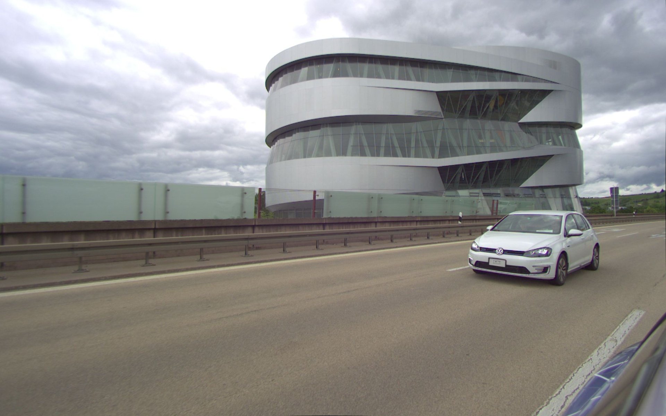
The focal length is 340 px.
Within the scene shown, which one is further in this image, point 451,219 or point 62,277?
point 451,219

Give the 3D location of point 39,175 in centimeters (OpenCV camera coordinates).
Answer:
(-655, -61, 782)

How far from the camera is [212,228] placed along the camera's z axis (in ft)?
34.2

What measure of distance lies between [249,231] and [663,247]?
51.3 ft

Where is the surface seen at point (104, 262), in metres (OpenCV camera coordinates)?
(-5.53, 1.40, 8.52)

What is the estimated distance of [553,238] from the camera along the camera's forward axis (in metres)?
6.87

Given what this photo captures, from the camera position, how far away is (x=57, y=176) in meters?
8.04

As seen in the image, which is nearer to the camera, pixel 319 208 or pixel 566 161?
pixel 319 208

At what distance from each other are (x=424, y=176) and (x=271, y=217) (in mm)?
57550

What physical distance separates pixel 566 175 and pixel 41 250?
93.0m

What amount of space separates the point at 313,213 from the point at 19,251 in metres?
8.49

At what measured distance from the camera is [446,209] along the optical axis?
61.2 ft

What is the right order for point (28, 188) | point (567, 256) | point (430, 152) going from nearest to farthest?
point (567, 256)
point (28, 188)
point (430, 152)

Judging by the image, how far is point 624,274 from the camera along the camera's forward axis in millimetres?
7713

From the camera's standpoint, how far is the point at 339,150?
63082 millimetres

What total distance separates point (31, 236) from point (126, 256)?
1.97 m

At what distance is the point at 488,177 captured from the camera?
71.2 metres

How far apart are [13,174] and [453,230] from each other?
717 inches

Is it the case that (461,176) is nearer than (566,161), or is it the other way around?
(461,176)

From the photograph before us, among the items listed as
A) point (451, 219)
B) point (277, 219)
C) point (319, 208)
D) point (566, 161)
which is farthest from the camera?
point (566, 161)

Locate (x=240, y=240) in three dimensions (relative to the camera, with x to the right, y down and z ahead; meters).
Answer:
(-2.46, 0.98, 9.62)

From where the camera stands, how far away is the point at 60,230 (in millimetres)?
8026

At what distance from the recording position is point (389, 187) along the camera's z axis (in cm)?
6331
